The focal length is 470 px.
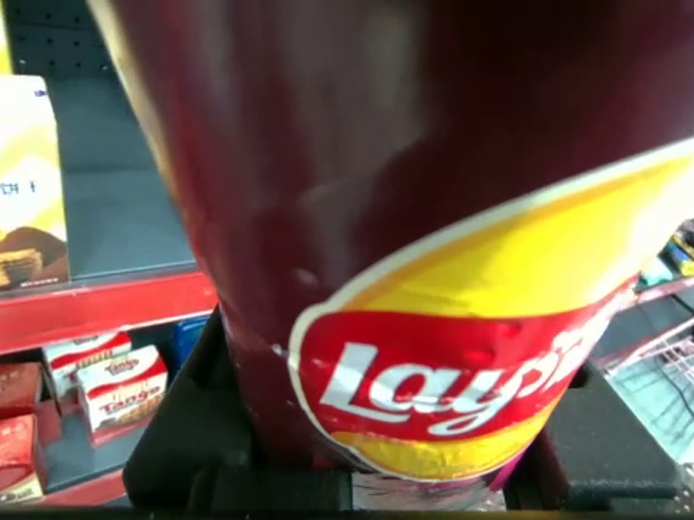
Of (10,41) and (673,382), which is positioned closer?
(10,41)

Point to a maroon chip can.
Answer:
(430, 217)

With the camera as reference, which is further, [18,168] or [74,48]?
[74,48]

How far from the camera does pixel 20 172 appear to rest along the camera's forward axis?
0.833 feet

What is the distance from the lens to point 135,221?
396 millimetres

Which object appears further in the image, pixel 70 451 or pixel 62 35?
pixel 70 451

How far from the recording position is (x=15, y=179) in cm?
25.5

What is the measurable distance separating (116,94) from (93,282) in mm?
254

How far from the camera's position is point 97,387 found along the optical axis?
0.57 m

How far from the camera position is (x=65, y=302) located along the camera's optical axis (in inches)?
13.20

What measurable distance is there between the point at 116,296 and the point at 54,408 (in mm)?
351

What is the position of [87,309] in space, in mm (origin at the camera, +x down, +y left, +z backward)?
(37, 192, -347)

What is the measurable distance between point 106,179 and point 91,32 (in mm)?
177

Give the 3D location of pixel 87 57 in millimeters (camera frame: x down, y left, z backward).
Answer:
(-213, 272, -488)

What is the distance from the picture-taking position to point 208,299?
0.40 metres

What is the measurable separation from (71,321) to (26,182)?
123 mm

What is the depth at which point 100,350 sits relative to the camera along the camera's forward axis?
59.1cm

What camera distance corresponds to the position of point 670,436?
143.6cm
